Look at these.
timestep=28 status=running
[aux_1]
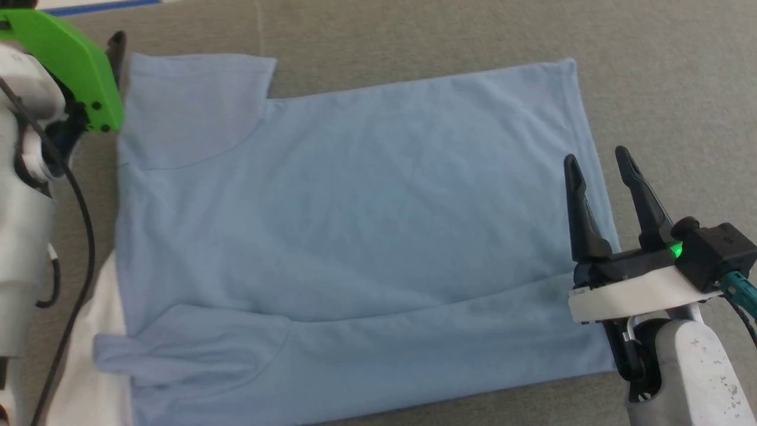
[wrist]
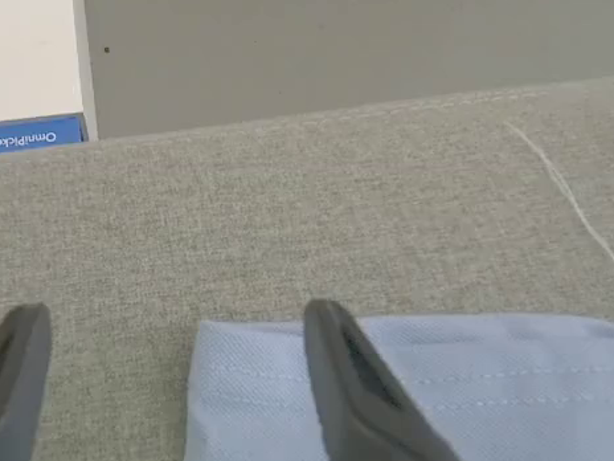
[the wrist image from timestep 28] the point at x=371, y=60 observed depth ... 705 mm
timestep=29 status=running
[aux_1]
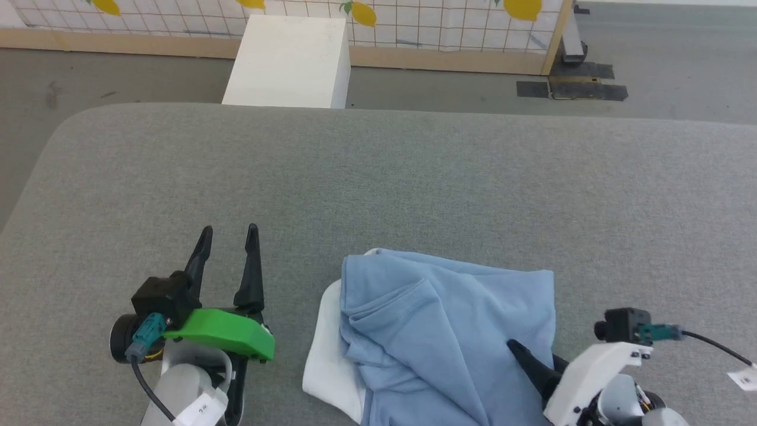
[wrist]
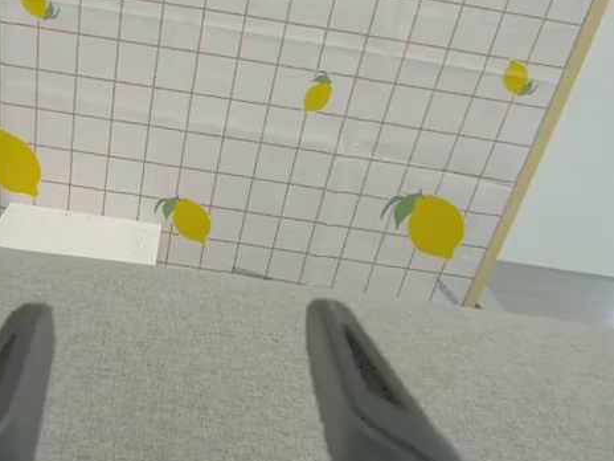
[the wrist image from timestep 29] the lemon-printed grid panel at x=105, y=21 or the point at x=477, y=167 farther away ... the point at x=477, y=167
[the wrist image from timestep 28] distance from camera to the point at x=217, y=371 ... 164 mm
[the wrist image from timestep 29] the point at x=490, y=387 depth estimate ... 354 mm
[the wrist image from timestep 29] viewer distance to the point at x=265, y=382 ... 309 mm
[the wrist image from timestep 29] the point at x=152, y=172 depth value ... 874 mm
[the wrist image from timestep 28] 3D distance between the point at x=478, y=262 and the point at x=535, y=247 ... 18 mm
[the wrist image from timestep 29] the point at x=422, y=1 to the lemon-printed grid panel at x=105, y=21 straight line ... 378 mm
